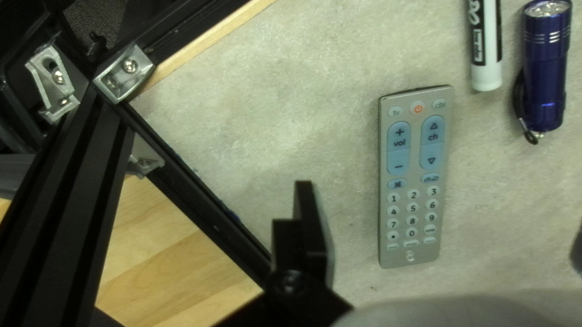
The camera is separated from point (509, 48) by 0.325 m.
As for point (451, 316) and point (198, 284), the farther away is point (198, 284).
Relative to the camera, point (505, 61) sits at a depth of 0.331 m.
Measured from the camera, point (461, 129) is 0.357 m away.
